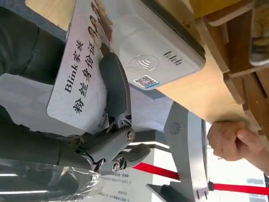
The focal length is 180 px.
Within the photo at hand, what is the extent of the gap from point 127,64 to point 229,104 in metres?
0.218

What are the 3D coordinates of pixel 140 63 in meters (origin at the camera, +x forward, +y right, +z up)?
(0.188, 0.005, 0.038)

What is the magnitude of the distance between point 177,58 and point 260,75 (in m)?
0.067

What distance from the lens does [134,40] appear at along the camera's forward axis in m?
0.162

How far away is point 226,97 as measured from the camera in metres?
0.302

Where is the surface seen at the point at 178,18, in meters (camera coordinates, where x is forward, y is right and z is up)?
(0.165, 0.039, 0.073)

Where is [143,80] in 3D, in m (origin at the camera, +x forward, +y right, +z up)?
(0.214, 0.009, 0.024)

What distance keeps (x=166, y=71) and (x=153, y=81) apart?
23mm

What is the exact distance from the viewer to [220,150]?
0.397 metres

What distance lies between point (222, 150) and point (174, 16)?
327 millimetres

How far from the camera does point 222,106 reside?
0.334 m

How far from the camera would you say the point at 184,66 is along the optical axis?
18.8cm

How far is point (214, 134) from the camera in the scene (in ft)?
1.334

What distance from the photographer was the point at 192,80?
0.264 m

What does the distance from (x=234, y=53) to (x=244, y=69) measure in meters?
0.012

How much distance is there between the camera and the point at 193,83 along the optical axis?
0.890ft

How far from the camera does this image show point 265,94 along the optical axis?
0.160 m
